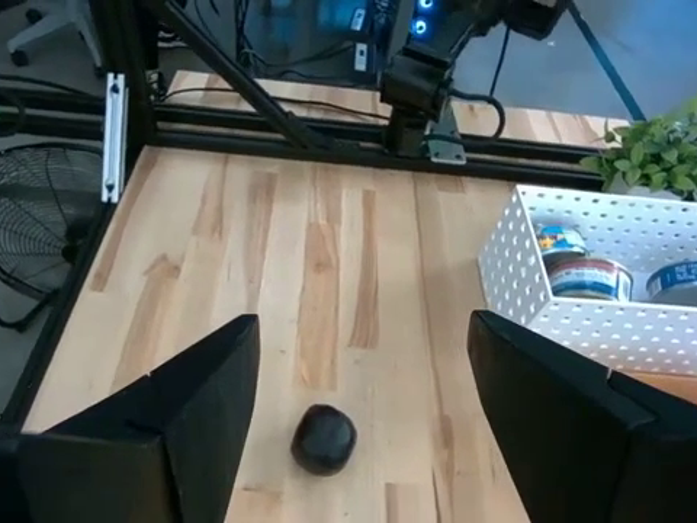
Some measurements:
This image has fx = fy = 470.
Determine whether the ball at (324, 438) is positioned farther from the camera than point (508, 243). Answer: No.
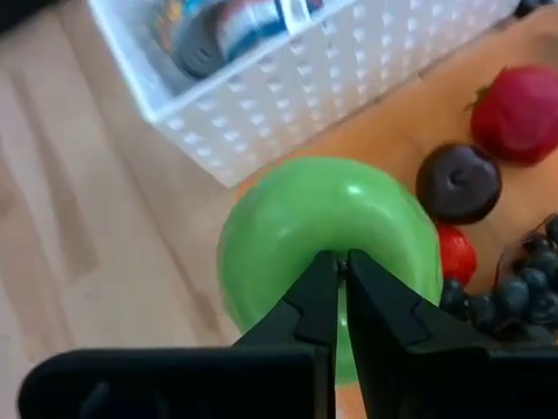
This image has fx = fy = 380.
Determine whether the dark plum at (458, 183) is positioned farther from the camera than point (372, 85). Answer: No.
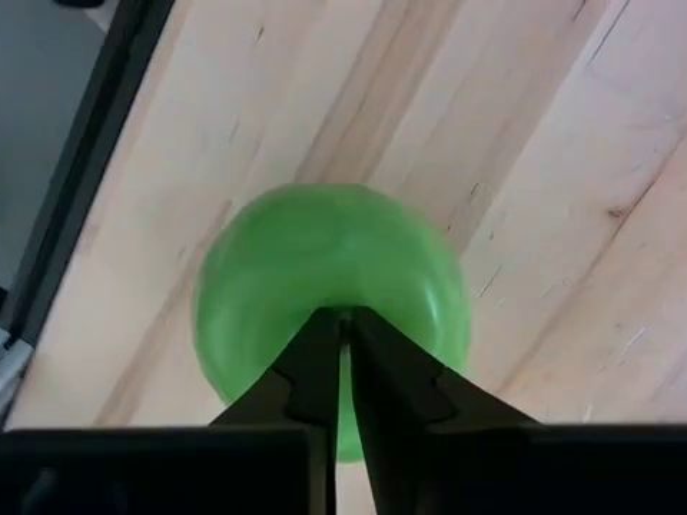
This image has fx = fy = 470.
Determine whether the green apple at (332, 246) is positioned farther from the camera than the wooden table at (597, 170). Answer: No.
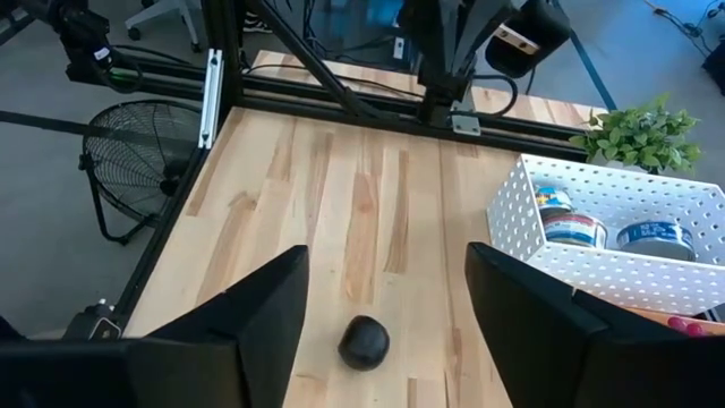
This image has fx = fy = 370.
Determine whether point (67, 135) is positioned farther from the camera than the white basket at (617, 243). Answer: Yes.
